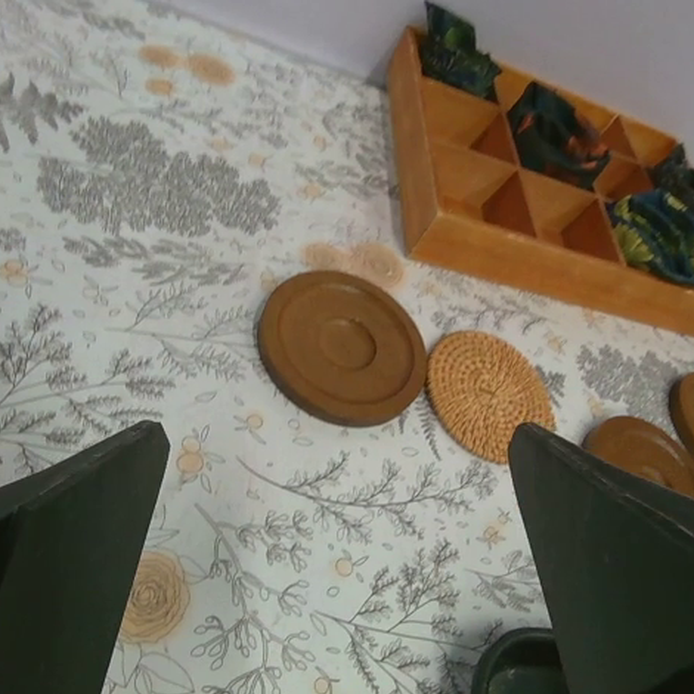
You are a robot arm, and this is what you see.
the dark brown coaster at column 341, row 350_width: 4 inches
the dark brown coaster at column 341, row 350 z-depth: 14 inches
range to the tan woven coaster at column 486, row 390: 15 inches
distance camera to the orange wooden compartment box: 17 inches
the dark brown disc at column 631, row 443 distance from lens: 16 inches
